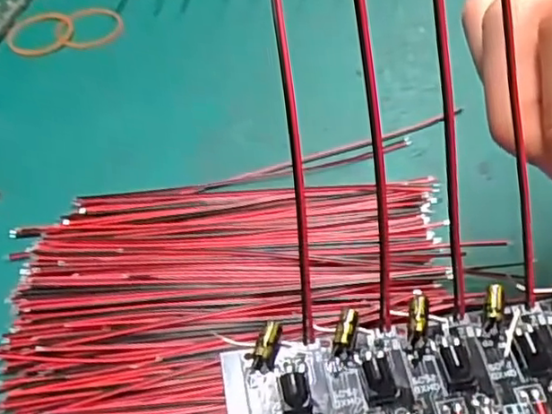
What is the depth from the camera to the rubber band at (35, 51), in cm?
30.3
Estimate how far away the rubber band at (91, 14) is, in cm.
30.5
